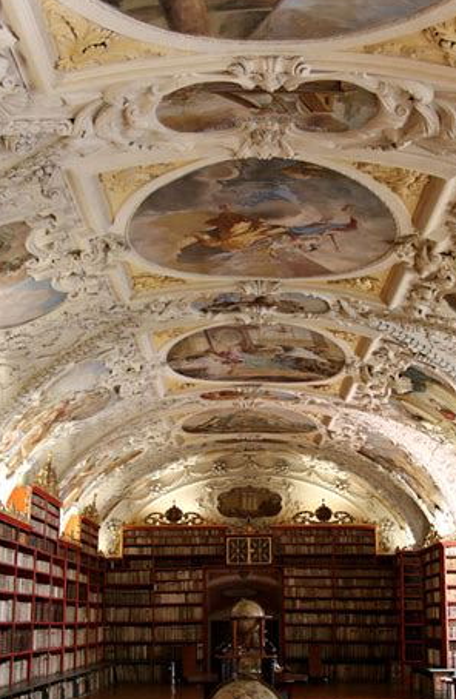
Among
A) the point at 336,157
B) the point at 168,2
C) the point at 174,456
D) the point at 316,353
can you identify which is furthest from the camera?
the point at 174,456

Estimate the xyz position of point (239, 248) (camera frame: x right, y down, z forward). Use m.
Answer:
(0.14, -1.18, 12.25)

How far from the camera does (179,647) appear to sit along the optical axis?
2702cm

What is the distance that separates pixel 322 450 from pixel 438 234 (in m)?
14.9

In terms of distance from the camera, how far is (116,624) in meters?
27.2

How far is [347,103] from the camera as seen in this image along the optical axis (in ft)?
29.0

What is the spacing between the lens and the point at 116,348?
15314mm

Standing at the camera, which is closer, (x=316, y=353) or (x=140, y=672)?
(x=316, y=353)

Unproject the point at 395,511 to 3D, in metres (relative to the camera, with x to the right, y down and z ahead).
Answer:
(4.33, 4.21, 26.77)

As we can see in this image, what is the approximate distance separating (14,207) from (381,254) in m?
4.38

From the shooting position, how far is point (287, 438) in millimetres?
24658

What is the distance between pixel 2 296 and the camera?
1180 centimetres

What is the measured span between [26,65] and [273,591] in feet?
71.6

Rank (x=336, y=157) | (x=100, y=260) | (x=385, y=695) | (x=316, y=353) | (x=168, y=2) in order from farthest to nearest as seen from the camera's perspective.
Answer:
(x=385, y=695) > (x=316, y=353) > (x=100, y=260) > (x=336, y=157) > (x=168, y=2)

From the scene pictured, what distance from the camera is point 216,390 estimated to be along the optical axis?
777 inches

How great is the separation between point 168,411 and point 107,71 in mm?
13322

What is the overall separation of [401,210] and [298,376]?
8222mm

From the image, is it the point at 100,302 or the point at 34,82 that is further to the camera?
the point at 100,302

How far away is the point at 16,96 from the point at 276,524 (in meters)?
21.6

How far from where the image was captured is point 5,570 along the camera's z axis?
16831 millimetres

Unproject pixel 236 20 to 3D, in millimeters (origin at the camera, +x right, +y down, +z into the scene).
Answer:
(62, -2341, 7538)

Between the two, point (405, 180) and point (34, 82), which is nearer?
point (34, 82)

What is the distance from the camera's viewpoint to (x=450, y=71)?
797 cm
